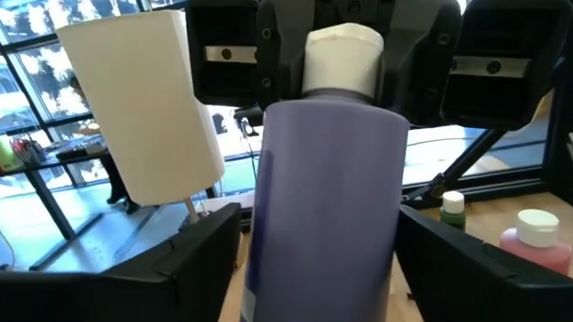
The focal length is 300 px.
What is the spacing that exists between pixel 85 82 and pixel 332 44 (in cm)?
39.1

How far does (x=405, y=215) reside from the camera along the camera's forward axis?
0.309ft

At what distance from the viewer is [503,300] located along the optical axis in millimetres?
55

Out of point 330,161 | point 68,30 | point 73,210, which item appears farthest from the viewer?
point 73,210

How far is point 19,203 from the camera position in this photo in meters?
3.312

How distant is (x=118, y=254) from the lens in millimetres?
2140

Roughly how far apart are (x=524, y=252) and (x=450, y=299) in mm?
257

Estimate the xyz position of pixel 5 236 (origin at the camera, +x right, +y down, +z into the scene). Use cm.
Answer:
(-262.6, 70.8, 274.8)

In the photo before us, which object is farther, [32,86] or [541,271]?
[32,86]

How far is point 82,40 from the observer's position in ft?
1.145

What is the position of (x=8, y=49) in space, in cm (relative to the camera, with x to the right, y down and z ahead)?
(-281.0, -112.5, 299.9)

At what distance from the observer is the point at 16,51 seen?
3.010 meters

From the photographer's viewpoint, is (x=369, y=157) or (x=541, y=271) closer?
(x=541, y=271)

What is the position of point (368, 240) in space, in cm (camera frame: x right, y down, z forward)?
(2.4, 2.3, 8.7)

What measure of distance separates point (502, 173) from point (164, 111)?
24.26 inches

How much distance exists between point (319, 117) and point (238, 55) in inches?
4.42

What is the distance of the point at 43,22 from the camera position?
2.911 metres

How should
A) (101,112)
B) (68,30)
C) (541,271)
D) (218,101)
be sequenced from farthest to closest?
(101,112) → (68,30) → (218,101) → (541,271)

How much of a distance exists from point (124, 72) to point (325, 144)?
36.7 cm

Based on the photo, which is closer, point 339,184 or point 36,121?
point 339,184

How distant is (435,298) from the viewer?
0.076 metres

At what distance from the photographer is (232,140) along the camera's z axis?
10.996 ft

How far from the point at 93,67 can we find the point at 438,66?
387mm
